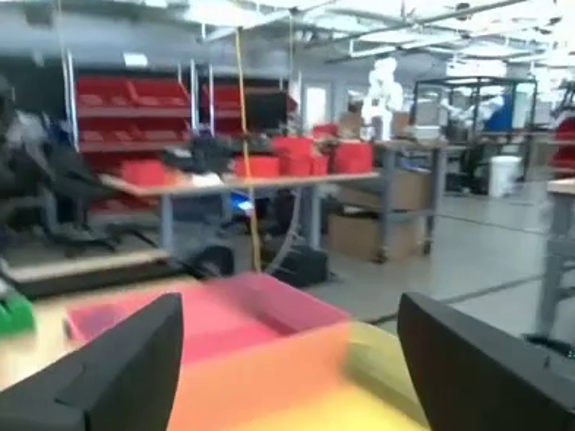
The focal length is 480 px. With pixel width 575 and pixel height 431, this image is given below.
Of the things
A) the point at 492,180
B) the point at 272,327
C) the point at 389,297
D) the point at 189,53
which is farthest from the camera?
the point at 492,180

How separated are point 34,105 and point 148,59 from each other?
3.923ft

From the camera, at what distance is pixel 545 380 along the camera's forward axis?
6.7 centimetres

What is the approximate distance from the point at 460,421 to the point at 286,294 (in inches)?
19.48

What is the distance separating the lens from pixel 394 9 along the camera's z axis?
17.355 ft

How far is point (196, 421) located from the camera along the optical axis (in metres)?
0.38

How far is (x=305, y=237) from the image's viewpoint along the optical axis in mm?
3639

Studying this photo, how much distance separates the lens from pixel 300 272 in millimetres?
3222

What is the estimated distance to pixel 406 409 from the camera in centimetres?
43.2

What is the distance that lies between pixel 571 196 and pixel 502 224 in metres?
2.74

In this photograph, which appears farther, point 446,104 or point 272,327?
point 446,104

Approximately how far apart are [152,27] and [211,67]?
702 millimetres

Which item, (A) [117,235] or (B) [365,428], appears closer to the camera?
(B) [365,428]

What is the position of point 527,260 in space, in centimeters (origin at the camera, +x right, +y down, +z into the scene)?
(187.9, 36.1, 389.2)

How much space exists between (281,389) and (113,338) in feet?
1.24

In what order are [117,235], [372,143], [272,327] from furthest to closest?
[117,235]
[372,143]
[272,327]

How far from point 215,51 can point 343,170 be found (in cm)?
254.6

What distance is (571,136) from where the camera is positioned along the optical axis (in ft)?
15.94

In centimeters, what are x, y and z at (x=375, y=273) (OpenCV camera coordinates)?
(63.5, 43.3, 354.8)

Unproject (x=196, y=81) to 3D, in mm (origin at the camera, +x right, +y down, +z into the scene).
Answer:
(-872, -1279, 4486)

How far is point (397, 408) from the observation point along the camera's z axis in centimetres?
43.8

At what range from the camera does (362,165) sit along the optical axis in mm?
3304

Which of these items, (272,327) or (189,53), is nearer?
(272,327)
